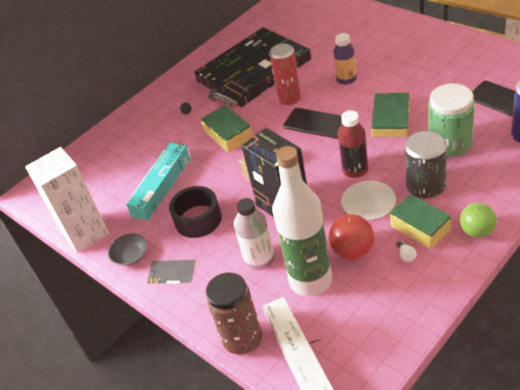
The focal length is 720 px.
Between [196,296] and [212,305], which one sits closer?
[212,305]

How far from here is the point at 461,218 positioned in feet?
4.086

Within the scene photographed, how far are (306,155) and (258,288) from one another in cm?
34.5

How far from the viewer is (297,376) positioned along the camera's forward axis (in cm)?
108.8

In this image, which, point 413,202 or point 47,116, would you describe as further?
point 47,116

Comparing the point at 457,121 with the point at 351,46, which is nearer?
the point at 457,121

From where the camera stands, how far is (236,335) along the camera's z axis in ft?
3.699

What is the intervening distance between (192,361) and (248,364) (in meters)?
0.829

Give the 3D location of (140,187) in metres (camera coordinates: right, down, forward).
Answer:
(-0.240, -0.016, 1.440)

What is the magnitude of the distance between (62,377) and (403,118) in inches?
46.85

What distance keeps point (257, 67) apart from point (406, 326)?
768 millimetres

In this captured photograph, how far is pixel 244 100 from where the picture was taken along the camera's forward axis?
1624 millimetres

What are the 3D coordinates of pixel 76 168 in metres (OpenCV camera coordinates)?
(-0.330, -0.048, 1.290)

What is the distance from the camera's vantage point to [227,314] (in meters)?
1.085

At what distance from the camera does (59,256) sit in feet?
5.756

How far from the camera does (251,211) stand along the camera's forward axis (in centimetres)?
120.4

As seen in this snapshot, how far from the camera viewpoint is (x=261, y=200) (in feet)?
4.494
